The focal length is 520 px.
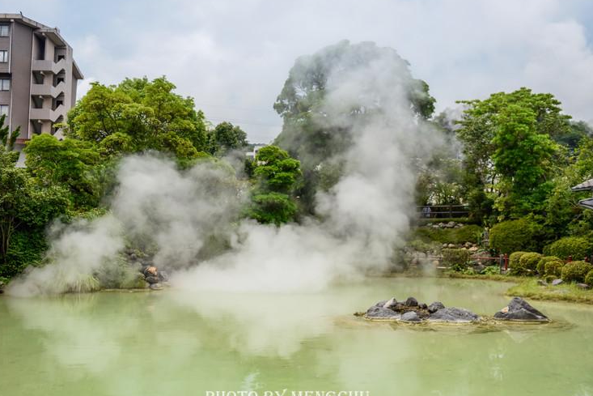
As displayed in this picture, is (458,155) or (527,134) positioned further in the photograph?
(458,155)

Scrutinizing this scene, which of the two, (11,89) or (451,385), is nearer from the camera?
(451,385)

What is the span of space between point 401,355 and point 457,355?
0.77 metres

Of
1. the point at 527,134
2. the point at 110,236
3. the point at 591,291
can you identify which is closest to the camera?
the point at 591,291

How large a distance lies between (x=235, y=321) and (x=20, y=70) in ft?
102

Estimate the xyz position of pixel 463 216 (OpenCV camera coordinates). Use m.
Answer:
(8.71, 0.97, 27.29)

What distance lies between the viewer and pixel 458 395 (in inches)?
216

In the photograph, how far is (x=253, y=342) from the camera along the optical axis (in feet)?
26.5

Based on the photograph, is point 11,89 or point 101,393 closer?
point 101,393

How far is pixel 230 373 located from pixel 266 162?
15.3 metres

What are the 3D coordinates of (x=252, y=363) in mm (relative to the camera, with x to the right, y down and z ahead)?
(-571, 2157, 6750)

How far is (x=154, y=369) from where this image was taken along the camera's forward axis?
635 centimetres

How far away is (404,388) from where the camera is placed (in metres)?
5.68

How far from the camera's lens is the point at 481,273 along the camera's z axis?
66.0 feet

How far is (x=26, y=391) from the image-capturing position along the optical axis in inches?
213

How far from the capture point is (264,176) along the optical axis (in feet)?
68.3

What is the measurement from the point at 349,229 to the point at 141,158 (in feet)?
28.6

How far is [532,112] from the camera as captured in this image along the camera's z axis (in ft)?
73.2

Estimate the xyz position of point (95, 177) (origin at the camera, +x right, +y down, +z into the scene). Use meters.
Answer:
(-6.89, -0.69, 17.72)

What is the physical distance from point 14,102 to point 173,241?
21781 millimetres

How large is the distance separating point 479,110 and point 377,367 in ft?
73.9

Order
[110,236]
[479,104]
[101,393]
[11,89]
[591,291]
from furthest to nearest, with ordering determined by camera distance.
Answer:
1. [11,89]
2. [479,104]
3. [110,236]
4. [591,291]
5. [101,393]

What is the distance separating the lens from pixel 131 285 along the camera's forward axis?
15.9 meters
